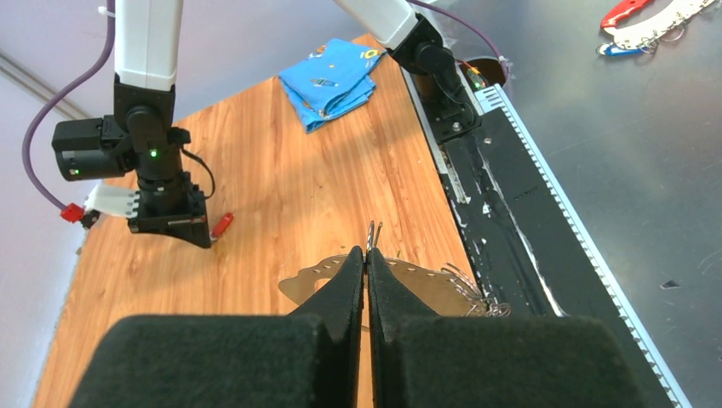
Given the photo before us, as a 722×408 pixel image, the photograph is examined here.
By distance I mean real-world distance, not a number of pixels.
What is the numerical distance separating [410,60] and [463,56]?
0.178m

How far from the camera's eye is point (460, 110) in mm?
550

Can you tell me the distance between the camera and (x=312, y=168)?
610mm

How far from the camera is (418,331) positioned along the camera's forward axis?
0.035 m

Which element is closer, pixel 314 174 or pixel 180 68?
pixel 314 174

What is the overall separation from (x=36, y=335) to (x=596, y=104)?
0.957 meters

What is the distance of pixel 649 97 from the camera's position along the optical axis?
1.504ft

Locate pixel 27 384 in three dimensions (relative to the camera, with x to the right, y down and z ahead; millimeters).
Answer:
(-551, 287, 591)

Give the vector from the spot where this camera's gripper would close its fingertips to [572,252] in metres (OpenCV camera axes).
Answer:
(0.225, 0.030, 0.251)

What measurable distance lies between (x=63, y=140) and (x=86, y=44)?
1.568 ft

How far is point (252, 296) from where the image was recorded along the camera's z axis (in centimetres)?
52.5

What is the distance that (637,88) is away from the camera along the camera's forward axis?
470mm

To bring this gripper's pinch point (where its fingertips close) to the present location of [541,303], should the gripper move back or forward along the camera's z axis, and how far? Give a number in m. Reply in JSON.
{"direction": "forward", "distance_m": 0.238}

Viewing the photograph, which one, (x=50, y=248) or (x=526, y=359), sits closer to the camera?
(x=526, y=359)

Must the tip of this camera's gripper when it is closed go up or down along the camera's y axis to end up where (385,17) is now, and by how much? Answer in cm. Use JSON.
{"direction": "up", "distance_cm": 24.6}

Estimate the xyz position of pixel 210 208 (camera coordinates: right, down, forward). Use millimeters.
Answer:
(-279, 2, 651)

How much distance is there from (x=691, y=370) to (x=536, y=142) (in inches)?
11.37

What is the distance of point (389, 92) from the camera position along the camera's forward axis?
0.637 m

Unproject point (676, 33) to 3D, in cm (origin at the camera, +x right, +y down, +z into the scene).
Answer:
(41.6, -23.5, 49.0)

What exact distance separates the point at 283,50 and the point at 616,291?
0.757 meters

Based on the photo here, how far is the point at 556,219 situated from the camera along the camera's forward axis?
1.388ft

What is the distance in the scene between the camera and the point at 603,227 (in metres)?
0.402

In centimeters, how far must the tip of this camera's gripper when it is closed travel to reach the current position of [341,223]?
38.4

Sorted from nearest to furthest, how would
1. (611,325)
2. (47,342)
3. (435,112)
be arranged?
(611,325) < (435,112) < (47,342)

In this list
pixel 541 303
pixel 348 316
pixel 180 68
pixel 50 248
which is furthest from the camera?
pixel 180 68

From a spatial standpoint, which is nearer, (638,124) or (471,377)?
(471,377)

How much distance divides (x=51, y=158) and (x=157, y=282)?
0.415 m
